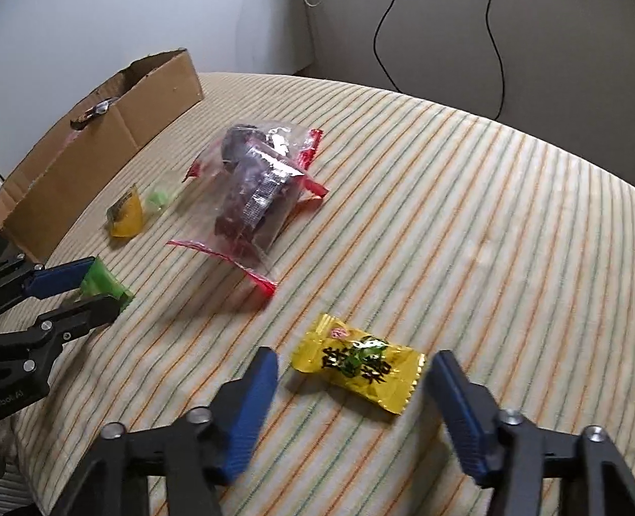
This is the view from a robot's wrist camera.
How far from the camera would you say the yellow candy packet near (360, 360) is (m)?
0.113 metres
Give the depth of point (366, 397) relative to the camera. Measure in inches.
4.2 inches
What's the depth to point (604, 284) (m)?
0.109 metres
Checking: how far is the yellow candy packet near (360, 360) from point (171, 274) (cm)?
11.6 centimetres
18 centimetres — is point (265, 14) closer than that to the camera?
no
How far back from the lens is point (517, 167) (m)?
0.162 metres
